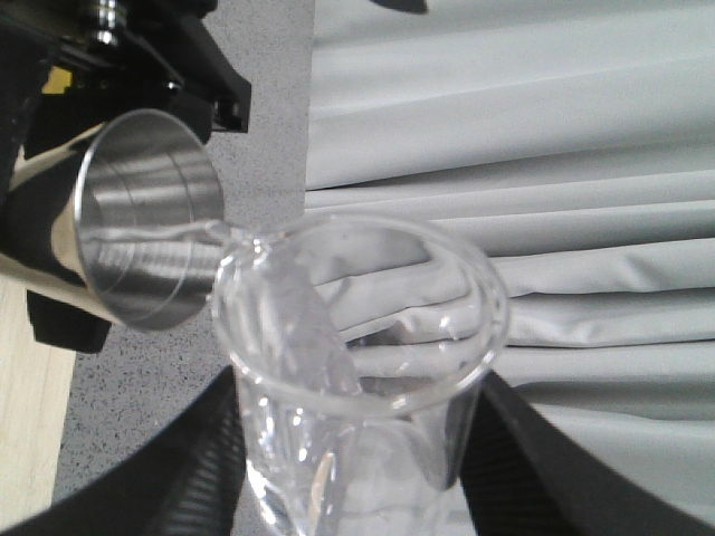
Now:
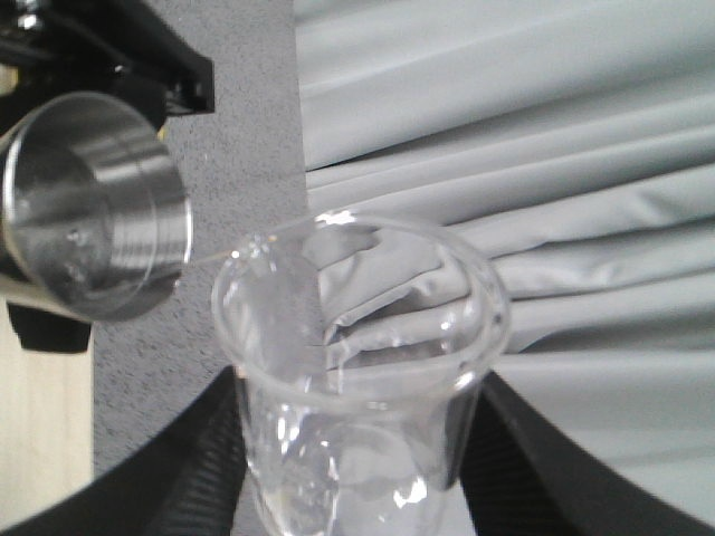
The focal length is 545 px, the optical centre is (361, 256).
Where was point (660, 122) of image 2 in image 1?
[653, 192]
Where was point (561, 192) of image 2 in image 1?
[551, 246]
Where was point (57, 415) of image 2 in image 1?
[33, 404]
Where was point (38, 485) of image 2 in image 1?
[4, 472]
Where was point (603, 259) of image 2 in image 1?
[585, 317]
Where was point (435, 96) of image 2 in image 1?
[441, 136]
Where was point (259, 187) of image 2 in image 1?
[259, 200]
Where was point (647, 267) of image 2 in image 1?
[626, 330]
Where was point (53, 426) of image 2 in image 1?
[27, 414]
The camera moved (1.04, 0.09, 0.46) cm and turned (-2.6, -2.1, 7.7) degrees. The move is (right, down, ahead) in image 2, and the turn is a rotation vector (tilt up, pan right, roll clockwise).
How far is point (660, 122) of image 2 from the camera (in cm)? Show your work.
In image 1: (653, 192)
Lens distortion: small
With the camera's turn undone = (653, 192) rotated by (2.6, 2.1, -7.7) degrees = (668, 124)
Shift in x = 668 − 660 = 8 px, too small to triangulate
Depth ≈ 50.7 cm
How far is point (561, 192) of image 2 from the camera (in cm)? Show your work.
In image 1: (551, 246)
Lens distortion: small
With the camera's turn undone = (551, 246) rotated by (2.6, 2.1, -7.7) degrees = (569, 194)
Shift in x = 569 − 561 = 8 px, too small to triangulate
Depth ≈ 53.4 cm
